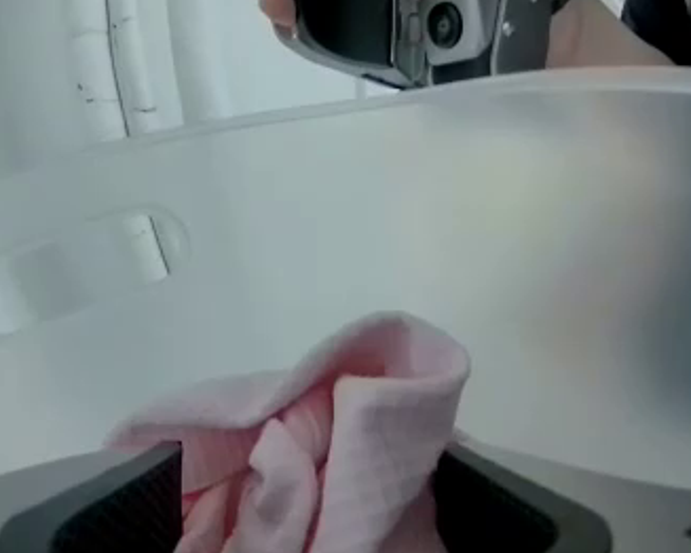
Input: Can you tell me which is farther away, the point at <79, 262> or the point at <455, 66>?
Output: The point at <79, 262>, it's more distant.
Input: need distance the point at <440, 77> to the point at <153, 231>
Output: The distance is about 0.574 meters.
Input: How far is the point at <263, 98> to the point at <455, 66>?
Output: It comes to 0.761 meters.
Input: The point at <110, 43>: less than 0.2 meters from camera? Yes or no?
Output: no
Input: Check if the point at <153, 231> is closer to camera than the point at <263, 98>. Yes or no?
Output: yes
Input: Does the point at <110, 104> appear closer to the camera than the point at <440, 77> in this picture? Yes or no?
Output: no
